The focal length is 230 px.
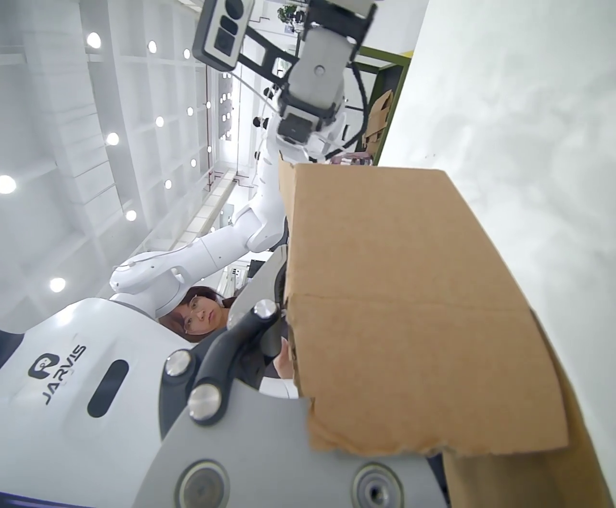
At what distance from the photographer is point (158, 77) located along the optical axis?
484.6 cm

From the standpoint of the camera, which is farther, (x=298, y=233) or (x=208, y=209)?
(x=208, y=209)

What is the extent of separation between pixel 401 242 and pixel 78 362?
0.389 metres

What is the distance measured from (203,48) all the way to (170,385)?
0.238 metres

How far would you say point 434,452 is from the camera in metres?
0.047

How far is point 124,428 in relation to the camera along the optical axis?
0.255 m

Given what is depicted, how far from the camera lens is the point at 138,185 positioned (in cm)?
498.3

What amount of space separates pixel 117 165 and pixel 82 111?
3.537 feet

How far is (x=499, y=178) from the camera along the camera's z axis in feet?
0.833

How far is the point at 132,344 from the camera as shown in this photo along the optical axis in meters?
0.318

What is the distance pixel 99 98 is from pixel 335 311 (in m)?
6.102

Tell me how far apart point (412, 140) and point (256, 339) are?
49.9cm

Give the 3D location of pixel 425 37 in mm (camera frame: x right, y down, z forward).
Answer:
(240, -393, 411)

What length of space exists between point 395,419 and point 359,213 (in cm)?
6.7

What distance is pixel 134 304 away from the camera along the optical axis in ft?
1.396

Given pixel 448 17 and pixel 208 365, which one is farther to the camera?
pixel 448 17

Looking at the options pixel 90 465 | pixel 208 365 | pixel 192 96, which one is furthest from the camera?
pixel 192 96

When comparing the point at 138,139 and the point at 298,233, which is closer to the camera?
the point at 298,233

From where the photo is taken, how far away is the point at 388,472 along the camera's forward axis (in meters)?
0.045

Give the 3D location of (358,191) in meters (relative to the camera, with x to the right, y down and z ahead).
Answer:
(0.025, -0.022, 0.101)

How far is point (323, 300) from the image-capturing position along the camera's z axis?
2.63 inches

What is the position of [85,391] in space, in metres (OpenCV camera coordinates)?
(-0.257, 0.179, 0.247)

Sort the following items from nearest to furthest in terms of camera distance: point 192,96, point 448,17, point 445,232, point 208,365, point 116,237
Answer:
point 208,365
point 445,232
point 448,17
point 116,237
point 192,96
